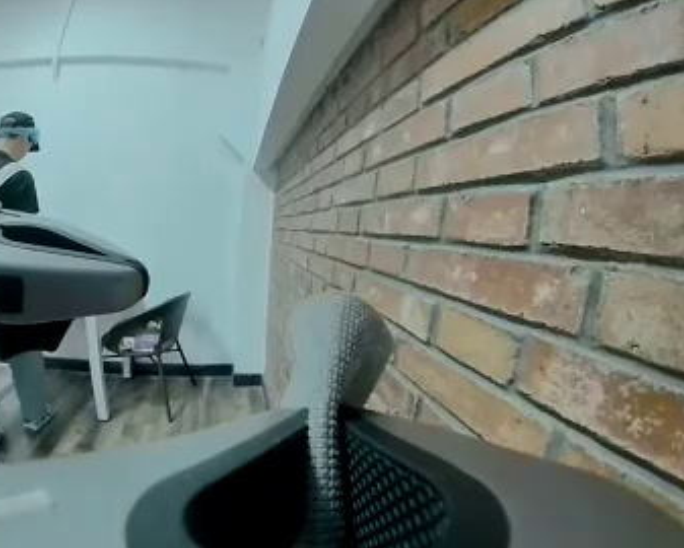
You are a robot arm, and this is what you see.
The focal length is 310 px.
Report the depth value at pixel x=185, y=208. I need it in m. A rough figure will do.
~1.8 metres
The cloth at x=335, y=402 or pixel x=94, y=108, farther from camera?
pixel x=94, y=108
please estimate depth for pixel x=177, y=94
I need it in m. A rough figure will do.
~1.7 metres
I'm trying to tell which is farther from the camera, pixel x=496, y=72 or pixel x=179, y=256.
pixel x=179, y=256
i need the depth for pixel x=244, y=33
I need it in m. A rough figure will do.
~1.7 metres
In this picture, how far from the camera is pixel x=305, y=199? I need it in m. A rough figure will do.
~1.0 metres
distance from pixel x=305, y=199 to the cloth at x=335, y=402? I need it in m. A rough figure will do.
~1.0 metres
